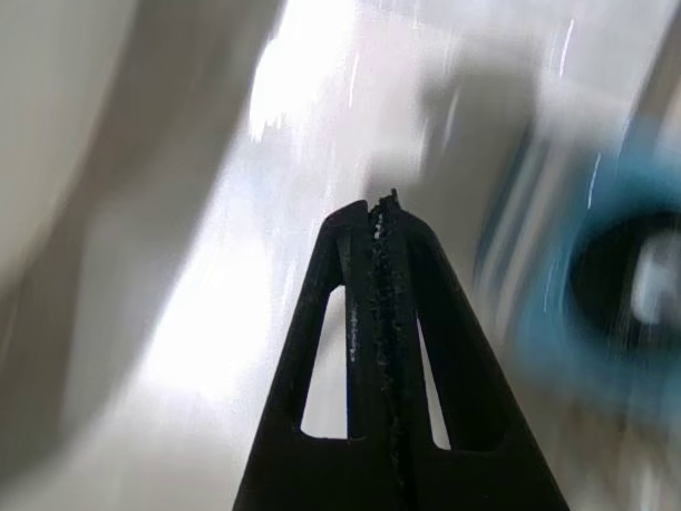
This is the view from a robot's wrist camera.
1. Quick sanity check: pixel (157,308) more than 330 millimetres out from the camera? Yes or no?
yes
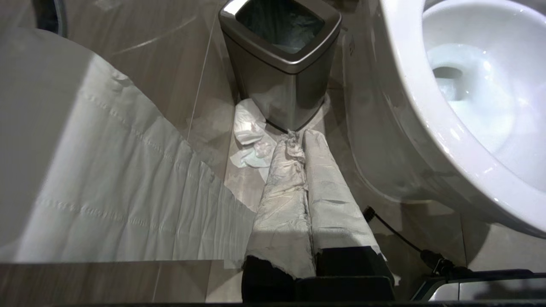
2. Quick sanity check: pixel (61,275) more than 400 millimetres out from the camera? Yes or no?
no
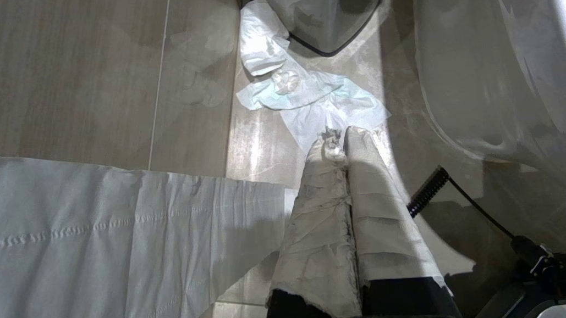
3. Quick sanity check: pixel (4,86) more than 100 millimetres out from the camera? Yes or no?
yes
